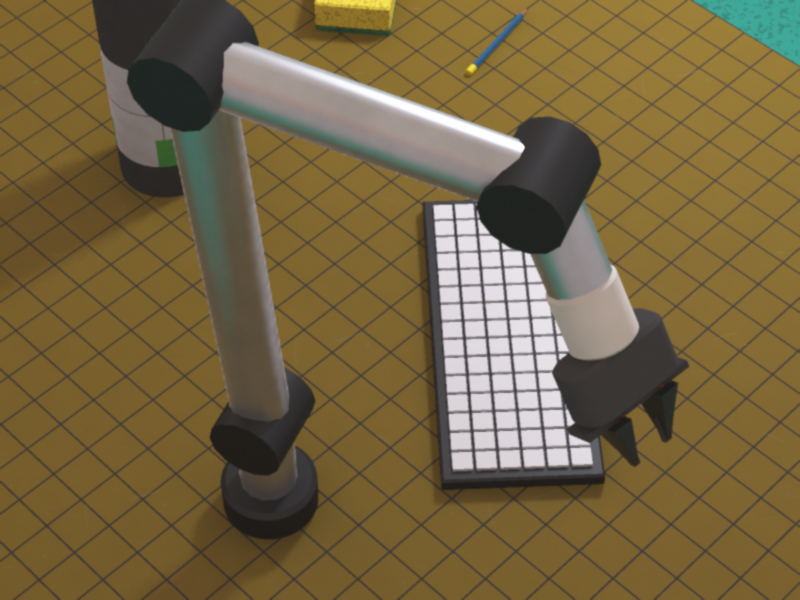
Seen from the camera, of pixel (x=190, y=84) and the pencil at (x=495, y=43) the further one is the pencil at (x=495, y=43).
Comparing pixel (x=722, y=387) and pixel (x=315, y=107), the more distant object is pixel (x=722, y=387).
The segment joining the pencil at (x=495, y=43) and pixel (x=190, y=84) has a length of 0.76 meters.
